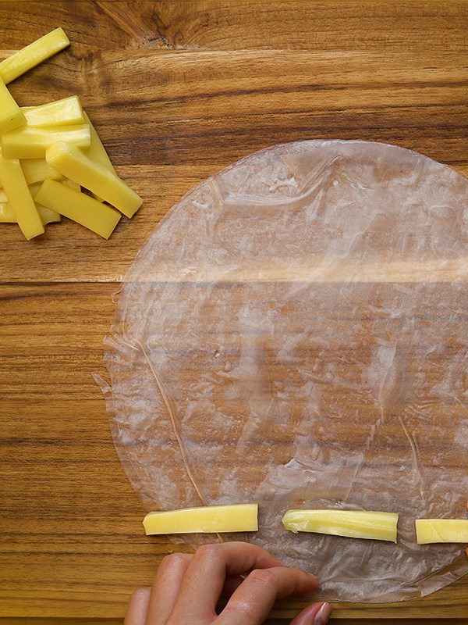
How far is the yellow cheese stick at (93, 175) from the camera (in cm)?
41.5
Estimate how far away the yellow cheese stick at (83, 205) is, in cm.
42.1
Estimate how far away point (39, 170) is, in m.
0.421
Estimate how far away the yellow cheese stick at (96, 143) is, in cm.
42.6
